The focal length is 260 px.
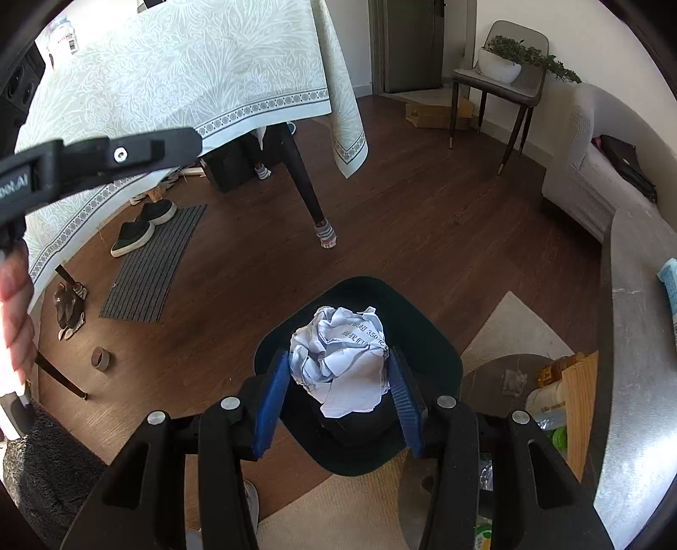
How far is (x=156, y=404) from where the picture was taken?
53.6cm

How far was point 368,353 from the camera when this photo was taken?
0.114 meters

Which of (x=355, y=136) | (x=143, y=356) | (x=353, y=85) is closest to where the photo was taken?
(x=355, y=136)

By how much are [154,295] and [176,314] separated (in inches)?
6.12

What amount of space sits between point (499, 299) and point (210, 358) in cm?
81.0

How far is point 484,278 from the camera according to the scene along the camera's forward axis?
2.220 ft

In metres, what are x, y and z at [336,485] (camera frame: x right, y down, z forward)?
(-0.002, 0.416, 0.421)

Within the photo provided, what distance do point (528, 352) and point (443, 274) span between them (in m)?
0.335

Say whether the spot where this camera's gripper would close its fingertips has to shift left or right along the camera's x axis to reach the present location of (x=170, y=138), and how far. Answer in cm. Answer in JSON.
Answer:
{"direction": "left", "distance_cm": 6.9}

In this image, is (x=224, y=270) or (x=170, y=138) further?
(x=224, y=270)

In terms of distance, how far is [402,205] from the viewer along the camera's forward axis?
0.867 metres

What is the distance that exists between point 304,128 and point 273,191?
2.276 feet

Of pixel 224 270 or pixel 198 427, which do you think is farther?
pixel 224 270

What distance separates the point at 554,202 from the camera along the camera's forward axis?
2.370 feet

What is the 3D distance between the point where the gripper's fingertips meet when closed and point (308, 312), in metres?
0.230

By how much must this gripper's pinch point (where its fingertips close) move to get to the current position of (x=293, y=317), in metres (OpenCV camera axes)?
(-0.060, 0.006, 0.214)

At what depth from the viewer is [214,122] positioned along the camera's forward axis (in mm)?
307

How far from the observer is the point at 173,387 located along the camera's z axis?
56.4cm

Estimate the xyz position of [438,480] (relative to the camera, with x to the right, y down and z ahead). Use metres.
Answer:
(0.024, 0.047, 0.046)

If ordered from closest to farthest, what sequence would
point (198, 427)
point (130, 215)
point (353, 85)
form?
1. point (198, 427)
2. point (130, 215)
3. point (353, 85)

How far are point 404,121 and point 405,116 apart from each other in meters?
0.049

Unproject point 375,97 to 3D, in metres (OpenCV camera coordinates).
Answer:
(0.308, -1.511, 1.682)

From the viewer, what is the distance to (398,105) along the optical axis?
1547 millimetres

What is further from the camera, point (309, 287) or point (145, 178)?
point (309, 287)

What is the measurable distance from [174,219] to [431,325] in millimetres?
1129

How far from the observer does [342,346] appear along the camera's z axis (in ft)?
0.387

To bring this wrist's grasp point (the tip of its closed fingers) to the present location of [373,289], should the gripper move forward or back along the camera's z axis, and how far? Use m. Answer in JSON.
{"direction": "forward", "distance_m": 0.247}
